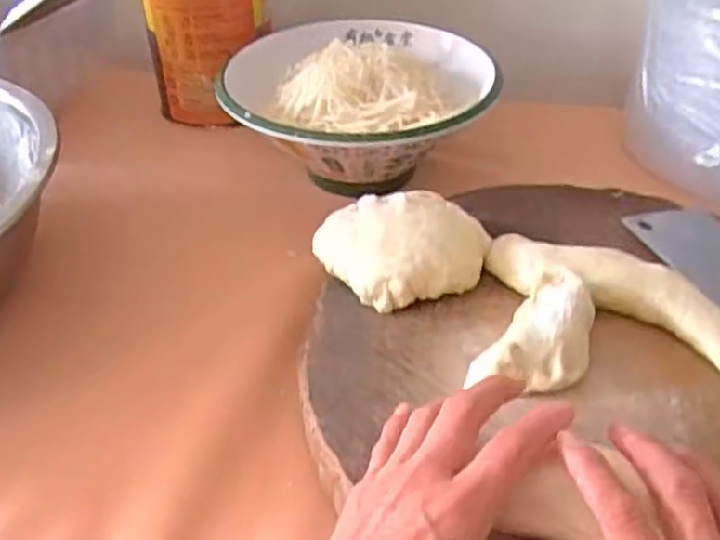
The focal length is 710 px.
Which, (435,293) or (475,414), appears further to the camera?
(435,293)

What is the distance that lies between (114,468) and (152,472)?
0.075 feet

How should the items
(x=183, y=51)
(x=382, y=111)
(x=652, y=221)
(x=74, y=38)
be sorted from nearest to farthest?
(x=652, y=221)
(x=382, y=111)
(x=183, y=51)
(x=74, y=38)

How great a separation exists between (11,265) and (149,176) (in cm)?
14.2

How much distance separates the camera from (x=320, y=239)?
1.589ft

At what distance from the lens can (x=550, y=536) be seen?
313 mm

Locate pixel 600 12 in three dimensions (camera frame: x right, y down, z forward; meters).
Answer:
(0.279, -0.298, 0.821)

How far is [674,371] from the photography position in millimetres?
411

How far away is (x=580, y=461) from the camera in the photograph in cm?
30.6

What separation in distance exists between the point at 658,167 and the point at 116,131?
0.508 meters

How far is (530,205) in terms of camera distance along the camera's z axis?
1.810ft

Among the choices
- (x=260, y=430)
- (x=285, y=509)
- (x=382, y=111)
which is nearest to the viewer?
(x=285, y=509)

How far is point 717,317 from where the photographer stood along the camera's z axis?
1.379 feet

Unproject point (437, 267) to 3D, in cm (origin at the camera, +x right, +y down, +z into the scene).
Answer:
(4.9, -0.2, 45.2)

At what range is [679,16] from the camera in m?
0.573

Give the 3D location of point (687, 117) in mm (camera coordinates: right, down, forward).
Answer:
(274, -128, 594)

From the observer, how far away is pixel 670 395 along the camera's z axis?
0.399 metres

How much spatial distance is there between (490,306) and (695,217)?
17.9 cm

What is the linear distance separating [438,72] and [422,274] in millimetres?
263

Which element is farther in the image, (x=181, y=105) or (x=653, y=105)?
(x=181, y=105)

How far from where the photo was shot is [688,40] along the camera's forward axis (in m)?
0.571

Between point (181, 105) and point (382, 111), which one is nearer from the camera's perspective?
point (382, 111)

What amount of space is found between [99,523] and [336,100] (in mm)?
355
